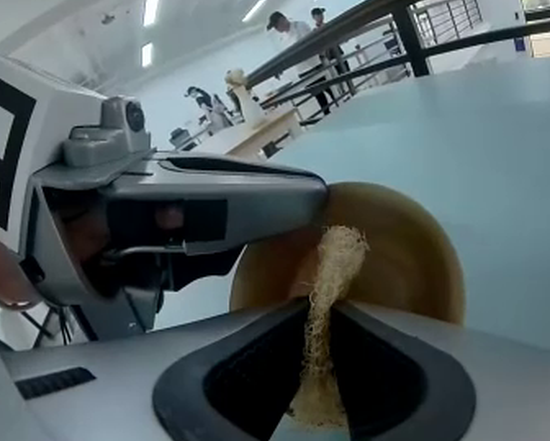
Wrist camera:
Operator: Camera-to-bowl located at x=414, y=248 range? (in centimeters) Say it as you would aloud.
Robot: eleven centimetres
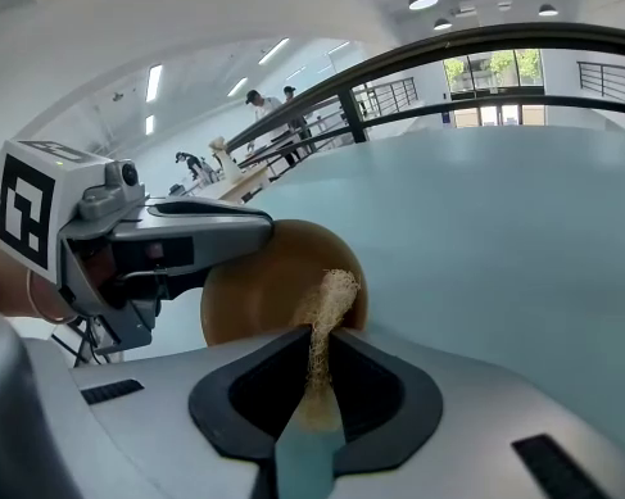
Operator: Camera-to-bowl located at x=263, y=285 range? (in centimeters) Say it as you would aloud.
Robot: fifteen centimetres
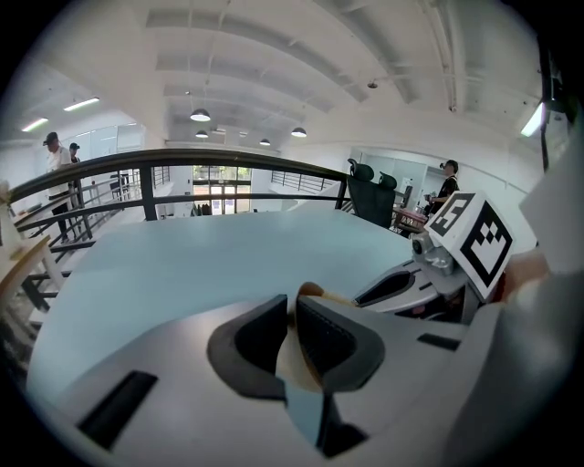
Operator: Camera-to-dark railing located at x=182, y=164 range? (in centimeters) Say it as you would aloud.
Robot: forty-eight centimetres
